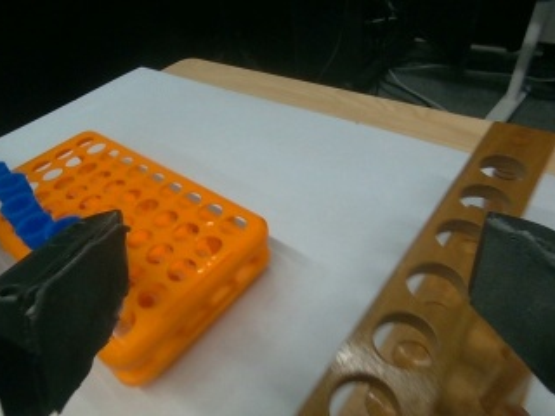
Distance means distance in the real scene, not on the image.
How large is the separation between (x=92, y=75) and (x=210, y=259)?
1.03 meters

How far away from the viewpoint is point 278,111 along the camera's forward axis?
45.0 cm

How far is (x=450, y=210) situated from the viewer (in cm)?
18.5

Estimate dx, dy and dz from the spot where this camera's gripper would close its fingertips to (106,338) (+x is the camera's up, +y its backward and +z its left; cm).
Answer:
(-2.2, 3.4, 4.0)

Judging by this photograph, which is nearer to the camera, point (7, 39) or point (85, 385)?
point (85, 385)

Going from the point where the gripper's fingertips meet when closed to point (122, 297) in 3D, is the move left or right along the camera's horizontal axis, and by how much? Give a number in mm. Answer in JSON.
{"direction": "left", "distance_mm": 39}

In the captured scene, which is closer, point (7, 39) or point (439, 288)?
point (439, 288)

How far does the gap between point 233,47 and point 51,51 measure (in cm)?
80.1

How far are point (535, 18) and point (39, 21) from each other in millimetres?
1529

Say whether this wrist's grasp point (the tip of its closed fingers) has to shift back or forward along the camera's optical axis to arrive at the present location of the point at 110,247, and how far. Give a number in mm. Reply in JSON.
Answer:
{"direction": "back", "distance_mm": 34}

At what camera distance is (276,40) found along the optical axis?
1.54m

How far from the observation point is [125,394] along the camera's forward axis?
22.0 cm

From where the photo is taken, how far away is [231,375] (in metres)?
0.22

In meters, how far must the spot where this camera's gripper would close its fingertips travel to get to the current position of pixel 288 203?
0.22

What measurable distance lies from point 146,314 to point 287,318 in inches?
3.57

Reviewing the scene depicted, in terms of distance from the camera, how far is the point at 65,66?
954mm

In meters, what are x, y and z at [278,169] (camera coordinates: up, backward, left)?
(0.038, -0.366, 0.000)

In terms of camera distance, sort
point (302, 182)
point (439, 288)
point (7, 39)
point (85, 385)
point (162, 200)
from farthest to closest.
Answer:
point (7, 39) > point (302, 182) > point (162, 200) > point (85, 385) > point (439, 288)

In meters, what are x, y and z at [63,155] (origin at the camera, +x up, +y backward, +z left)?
(0.050, -0.346, 0.203)

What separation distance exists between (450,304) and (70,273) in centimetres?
13.7

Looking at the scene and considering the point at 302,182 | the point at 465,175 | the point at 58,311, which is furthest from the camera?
the point at 302,182

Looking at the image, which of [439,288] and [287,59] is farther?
[287,59]

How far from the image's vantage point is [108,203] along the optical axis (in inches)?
10.89

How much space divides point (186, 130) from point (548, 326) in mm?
418

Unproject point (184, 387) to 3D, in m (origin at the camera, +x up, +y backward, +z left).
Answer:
(-0.106, -0.219, 0.055)

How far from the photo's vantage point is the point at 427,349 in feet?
0.45

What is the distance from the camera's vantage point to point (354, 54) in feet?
5.12
